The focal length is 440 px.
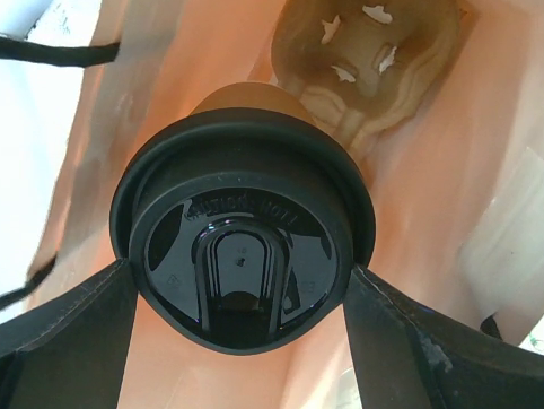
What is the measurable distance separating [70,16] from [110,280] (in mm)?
577

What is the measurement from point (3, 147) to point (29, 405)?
0.670m

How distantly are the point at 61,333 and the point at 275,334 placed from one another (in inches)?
3.15

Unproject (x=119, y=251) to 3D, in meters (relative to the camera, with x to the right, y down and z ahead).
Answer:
(-0.050, 0.015, 0.141)

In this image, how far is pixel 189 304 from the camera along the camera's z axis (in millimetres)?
144

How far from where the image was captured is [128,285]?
0.132 meters

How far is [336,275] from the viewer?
0.140 metres

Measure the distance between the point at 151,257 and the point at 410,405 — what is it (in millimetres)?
83

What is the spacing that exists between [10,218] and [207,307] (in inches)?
22.75

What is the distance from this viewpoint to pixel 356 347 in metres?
0.131

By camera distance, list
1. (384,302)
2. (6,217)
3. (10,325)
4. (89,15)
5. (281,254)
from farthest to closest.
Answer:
(6,217)
(89,15)
(281,254)
(384,302)
(10,325)

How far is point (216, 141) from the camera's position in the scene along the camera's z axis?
0.128 metres

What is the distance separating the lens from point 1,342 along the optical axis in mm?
76

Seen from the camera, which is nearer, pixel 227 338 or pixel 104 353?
pixel 104 353

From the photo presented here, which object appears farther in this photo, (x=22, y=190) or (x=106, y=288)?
(x=22, y=190)

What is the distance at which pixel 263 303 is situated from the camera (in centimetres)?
14.8

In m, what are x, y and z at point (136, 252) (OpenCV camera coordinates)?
(-0.041, 0.015, 0.132)

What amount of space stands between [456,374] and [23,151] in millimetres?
711

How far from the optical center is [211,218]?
130 mm

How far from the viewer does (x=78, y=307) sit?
97 millimetres

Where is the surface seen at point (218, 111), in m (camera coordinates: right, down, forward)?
(-0.016, -0.027, 0.130)

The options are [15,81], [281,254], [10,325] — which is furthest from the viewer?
[15,81]

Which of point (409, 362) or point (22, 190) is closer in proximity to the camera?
point (409, 362)
